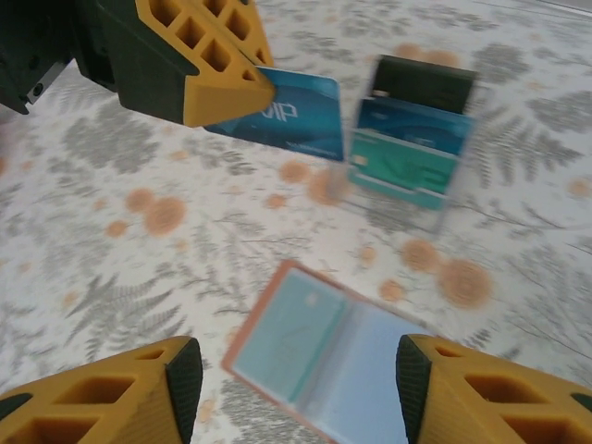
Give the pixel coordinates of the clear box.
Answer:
[412,139]

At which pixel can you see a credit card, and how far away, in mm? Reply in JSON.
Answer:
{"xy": [289, 115], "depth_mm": 169}

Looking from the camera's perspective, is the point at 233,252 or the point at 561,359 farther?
the point at 233,252

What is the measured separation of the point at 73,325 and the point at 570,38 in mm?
578

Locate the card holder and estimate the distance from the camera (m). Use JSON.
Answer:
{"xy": [333, 355], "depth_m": 0.279}

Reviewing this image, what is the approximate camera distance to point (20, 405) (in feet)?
0.200

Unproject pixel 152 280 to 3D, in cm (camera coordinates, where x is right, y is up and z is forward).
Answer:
(-13.9, -5.7, 34.8)

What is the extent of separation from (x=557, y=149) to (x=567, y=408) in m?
0.340

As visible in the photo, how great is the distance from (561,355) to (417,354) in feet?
0.799

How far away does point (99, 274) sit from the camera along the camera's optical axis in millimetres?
364

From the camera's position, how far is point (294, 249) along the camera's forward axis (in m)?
0.333

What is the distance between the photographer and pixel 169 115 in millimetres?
158

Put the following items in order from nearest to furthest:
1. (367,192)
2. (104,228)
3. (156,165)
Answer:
(367,192) → (104,228) → (156,165)

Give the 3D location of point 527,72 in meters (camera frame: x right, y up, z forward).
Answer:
(0.237, 0.153, 0.370)

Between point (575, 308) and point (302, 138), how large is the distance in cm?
24.2

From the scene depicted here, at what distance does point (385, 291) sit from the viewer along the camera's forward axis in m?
0.298

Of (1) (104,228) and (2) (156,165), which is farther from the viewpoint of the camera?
(2) (156,165)

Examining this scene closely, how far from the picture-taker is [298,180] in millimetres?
367

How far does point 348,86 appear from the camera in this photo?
1.353 ft

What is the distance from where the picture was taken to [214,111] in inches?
6.02
